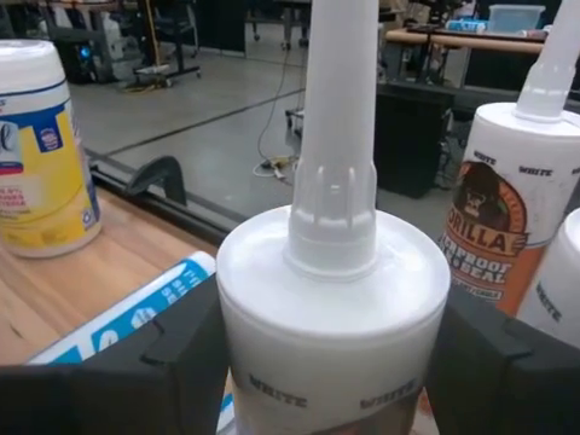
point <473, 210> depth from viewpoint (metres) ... 0.2
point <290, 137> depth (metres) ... 3.1
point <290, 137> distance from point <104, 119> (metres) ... 1.7
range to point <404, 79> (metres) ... 2.5
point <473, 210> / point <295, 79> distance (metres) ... 4.7
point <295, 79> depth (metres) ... 4.6
